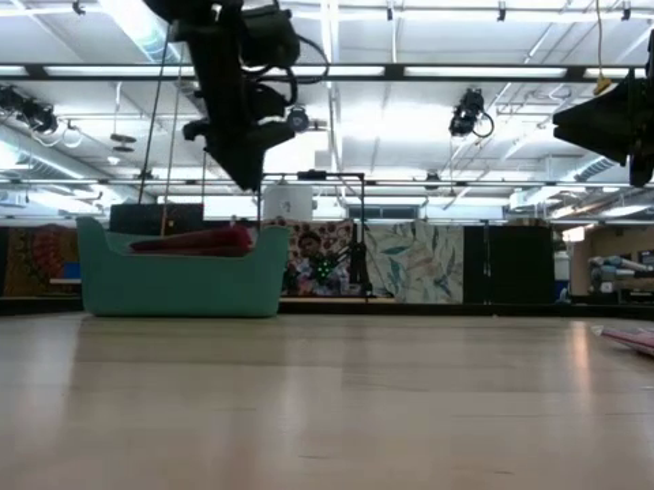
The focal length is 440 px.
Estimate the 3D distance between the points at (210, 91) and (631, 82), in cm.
44.1
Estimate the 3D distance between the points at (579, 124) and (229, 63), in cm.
39.0
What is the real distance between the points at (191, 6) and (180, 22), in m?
0.02
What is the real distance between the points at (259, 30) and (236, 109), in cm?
9.7
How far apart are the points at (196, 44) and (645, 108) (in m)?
0.46
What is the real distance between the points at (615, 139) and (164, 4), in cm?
52.0
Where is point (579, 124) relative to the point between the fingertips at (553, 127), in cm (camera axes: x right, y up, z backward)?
0.9, -0.6, 3.4
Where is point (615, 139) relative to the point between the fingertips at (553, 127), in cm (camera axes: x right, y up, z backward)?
5.6, -1.7, 1.5
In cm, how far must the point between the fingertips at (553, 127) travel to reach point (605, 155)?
6.0
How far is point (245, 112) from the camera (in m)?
0.56
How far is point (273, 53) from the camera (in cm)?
55.7
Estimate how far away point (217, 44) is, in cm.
51.1
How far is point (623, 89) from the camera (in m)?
0.42
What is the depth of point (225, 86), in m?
0.53
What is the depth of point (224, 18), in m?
0.54
